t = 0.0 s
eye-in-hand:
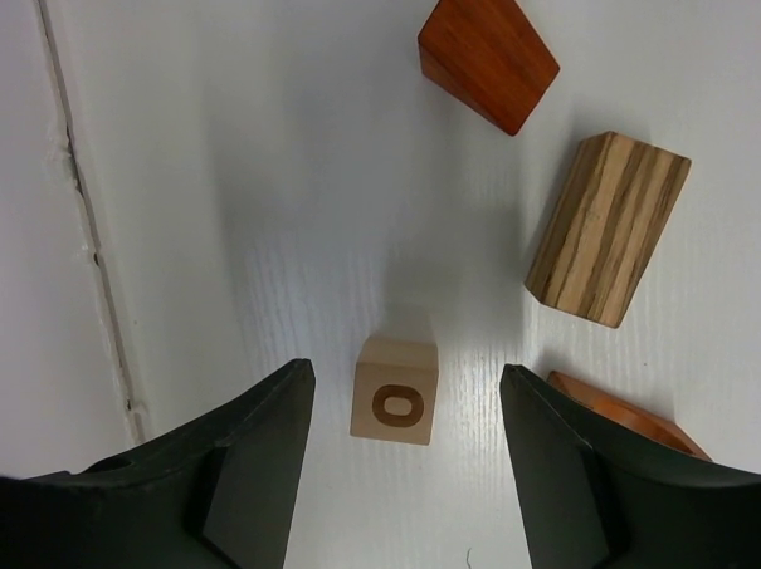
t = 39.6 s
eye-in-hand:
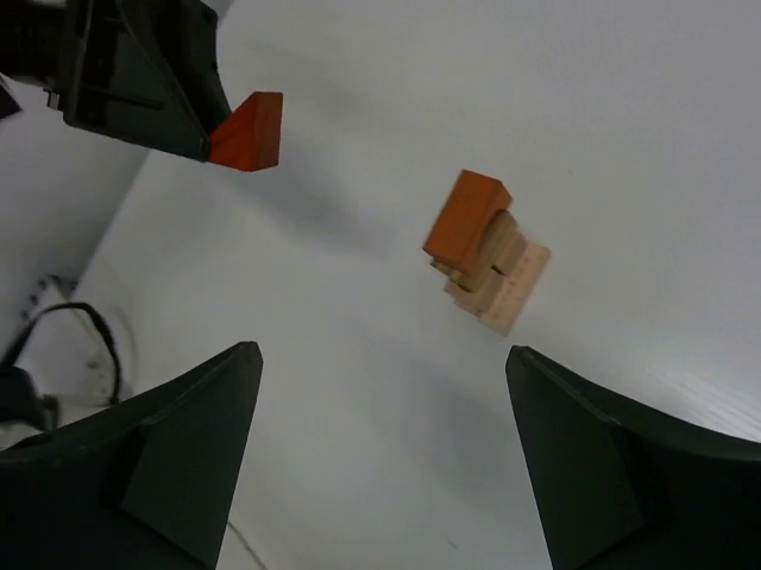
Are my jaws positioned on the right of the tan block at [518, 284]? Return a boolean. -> false
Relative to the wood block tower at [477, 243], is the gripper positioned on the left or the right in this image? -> left
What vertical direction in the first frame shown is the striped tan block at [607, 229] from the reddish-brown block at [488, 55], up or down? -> down
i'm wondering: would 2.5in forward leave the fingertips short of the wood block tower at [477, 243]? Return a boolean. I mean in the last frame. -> true
